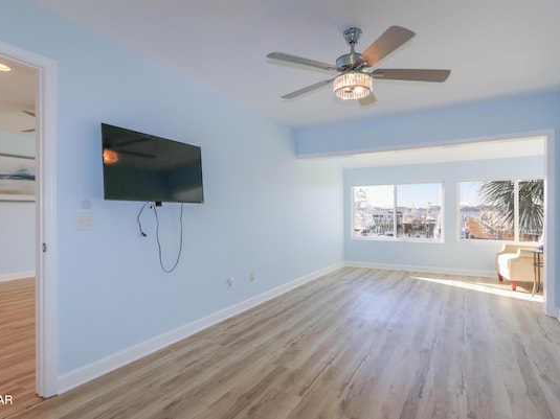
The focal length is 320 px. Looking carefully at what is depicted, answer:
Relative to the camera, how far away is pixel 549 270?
145 inches

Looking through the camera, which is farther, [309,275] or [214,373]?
[309,275]

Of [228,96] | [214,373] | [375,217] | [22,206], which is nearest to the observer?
[214,373]

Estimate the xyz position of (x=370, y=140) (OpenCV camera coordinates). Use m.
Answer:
(1.29, -0.99, 4.53)

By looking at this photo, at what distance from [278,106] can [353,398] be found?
3.20 m

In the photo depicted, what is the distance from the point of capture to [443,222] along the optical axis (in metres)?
6.37

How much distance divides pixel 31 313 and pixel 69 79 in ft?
9.53

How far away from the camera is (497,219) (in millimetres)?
6074

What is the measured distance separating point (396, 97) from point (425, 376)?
285 cm

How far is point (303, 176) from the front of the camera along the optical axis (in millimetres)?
5410

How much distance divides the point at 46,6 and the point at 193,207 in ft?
6.10

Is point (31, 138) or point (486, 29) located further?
point (31, 138)

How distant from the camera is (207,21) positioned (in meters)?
2.19

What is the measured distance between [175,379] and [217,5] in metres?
2.60

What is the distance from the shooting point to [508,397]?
2085mm

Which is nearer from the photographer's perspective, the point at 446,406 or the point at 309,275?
the point at 446,406

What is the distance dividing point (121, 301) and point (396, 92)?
3.39 meters

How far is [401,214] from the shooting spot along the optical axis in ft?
22.6

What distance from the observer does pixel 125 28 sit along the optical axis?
2288mm

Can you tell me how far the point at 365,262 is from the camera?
6.95 m

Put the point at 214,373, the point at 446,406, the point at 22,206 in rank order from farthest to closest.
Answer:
the point at 22,206, the point at 214,373, the point at 446,406

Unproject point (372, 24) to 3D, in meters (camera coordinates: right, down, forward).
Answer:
(0.65, -1.30, 2.22)

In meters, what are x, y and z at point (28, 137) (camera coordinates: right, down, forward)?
(-4.48, -1.29, 5.59)
